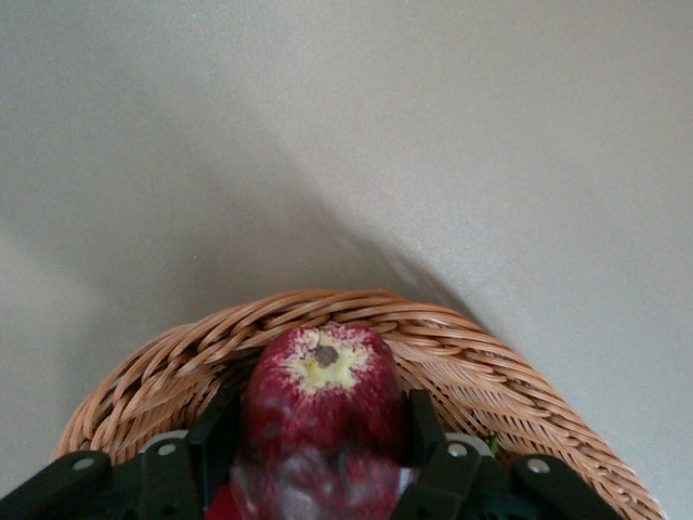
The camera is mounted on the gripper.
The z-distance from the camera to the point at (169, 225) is 208 mm.
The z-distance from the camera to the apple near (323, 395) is 131 mm.
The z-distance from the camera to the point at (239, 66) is 191 mm.
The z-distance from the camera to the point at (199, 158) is 200 mm.
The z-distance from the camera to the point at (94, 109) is 190 mm.
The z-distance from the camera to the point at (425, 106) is 205 mm.
